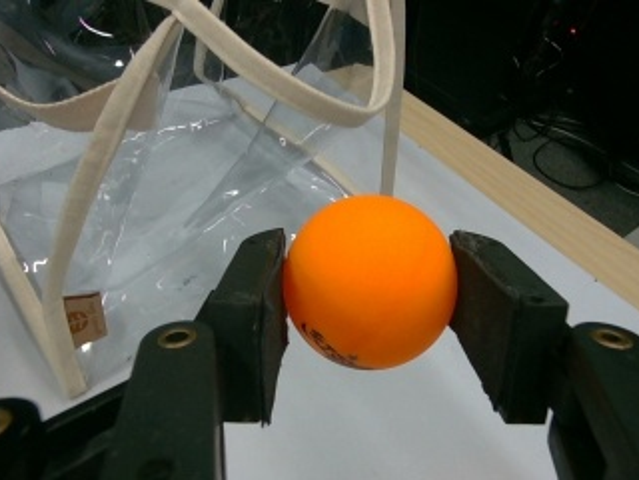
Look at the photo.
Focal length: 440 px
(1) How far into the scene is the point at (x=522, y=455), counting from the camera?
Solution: 24.0 centimetres
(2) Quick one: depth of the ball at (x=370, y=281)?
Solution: 7.2 centimetres
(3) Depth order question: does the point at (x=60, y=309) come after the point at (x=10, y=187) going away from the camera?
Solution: no
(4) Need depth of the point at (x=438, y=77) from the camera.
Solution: 158.1 centimetres
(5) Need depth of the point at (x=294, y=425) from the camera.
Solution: 24.2 centimetres
